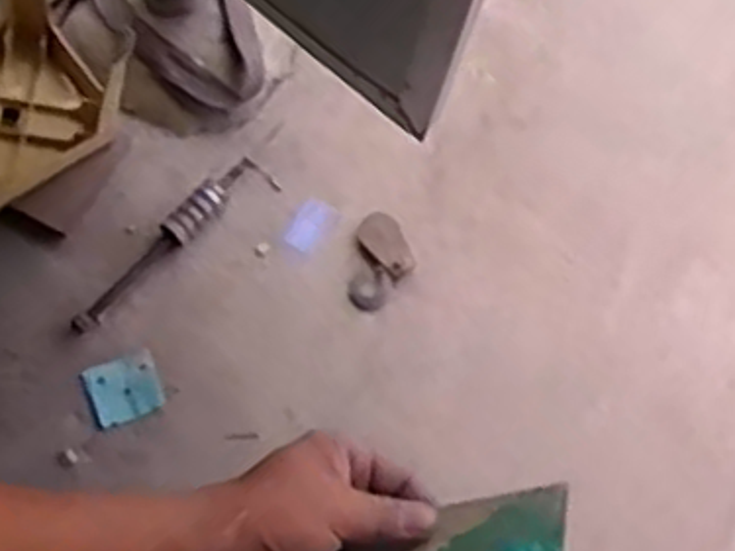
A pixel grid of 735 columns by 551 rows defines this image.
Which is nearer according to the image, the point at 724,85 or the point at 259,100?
the point at 259,100

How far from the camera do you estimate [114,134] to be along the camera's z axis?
174.8cm

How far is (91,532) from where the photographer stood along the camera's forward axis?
0.568 metres

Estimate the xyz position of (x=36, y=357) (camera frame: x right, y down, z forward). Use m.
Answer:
(-0.464, 0.115, 1.664)

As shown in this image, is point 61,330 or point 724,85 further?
point 724,85

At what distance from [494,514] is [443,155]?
49.87 inches

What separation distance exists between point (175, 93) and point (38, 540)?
1.288 m

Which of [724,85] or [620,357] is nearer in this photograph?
[620,357]

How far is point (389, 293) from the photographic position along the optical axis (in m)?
1.754

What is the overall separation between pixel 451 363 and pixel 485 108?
0.441 m

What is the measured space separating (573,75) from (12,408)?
1028 mm

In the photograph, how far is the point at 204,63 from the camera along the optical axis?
5.827 ft

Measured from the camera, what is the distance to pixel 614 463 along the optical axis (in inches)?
66.88

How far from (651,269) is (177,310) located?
0.722 m

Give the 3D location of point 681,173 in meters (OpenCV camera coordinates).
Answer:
(0.507, -0.165, 1.933)

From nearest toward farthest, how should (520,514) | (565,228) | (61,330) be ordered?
(520,514), (61,330), (565,228)

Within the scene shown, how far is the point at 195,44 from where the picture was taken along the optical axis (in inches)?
68.82

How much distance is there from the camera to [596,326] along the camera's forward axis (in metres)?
1.762

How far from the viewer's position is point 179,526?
22.88 inches

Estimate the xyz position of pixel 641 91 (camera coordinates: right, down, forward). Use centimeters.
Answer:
(45.5, -30.6, 198.1)

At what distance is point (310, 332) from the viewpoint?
171.5cm

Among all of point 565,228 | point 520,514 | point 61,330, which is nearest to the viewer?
point 520,514

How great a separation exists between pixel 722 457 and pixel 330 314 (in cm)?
60.2
